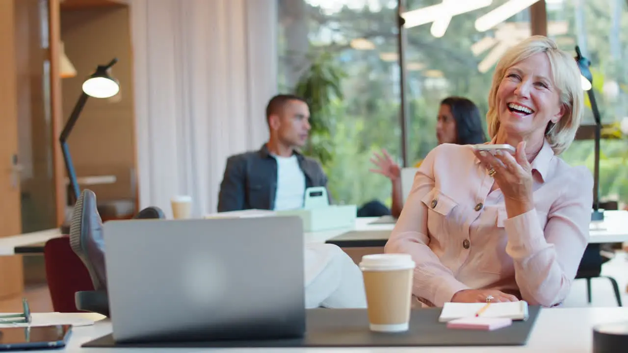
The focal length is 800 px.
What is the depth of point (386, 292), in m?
1.206
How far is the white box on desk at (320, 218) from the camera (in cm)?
336.5
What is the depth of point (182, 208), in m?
3.617
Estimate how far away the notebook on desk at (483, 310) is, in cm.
135.4
